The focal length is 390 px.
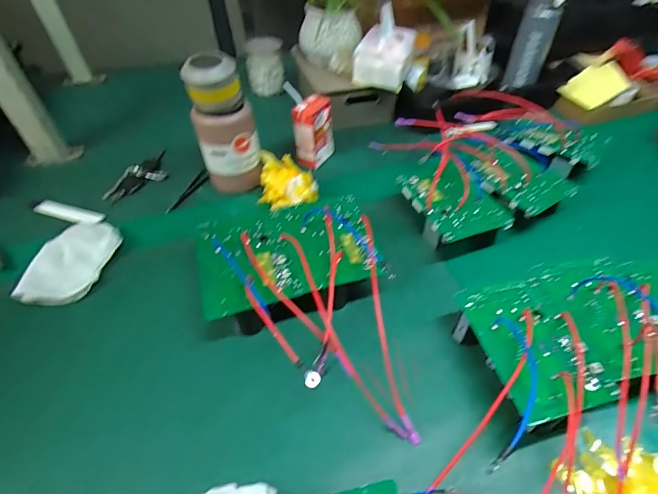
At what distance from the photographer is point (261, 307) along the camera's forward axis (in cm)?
42.0

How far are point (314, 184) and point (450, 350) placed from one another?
30.9cm

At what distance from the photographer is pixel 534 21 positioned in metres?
0.75

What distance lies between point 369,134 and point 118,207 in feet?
1.47

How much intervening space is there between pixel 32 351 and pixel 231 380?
0.26 meters

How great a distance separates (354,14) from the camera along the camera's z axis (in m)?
0.78

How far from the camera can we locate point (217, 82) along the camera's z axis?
0.57 meters

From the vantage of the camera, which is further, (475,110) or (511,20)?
(511,20)

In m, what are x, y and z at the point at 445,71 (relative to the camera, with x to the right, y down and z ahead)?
(0.287, -0.425, 0.914)

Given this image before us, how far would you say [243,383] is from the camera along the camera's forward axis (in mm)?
467

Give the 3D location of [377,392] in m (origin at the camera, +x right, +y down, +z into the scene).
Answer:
(0.052, 0.152, 0.401)

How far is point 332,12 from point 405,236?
489 millimetres

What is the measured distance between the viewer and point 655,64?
92.8 cm

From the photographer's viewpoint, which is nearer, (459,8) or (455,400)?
(455,400)

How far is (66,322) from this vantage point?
52.2cm

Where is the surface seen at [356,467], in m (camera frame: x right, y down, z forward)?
(0.029, 0.217, 0.380)

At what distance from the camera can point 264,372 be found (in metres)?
0.45

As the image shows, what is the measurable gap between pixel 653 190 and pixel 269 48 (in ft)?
2.70

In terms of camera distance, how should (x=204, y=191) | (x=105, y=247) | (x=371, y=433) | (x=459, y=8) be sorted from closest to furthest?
(x=371, y=433), (x=105, y=247), (x=204, y=191), (x=459, y=8)

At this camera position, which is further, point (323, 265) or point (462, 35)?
point (462, 35)

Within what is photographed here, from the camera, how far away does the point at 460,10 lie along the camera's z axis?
957 mm

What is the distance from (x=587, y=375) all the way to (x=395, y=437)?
20.2 cm

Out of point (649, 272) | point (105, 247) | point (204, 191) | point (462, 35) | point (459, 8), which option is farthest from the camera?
point (459, 8)
